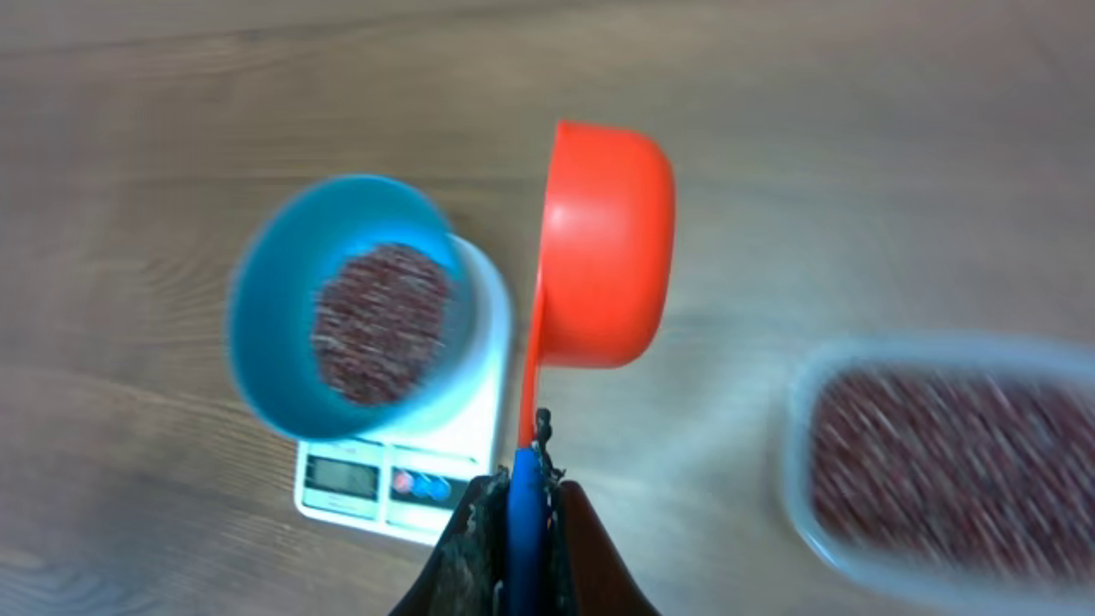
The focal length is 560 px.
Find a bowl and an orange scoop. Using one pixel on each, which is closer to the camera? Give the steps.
Bowl: at (351, 325), depth ≈ 38.9 cm
Orange scoop: at (603, 240), depth ≈ 11.4 cm
Depths: 11.4 < 38.9
Closer: orange scoop
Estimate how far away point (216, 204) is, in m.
0.535
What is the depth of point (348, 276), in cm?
40.4
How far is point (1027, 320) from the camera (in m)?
0.316
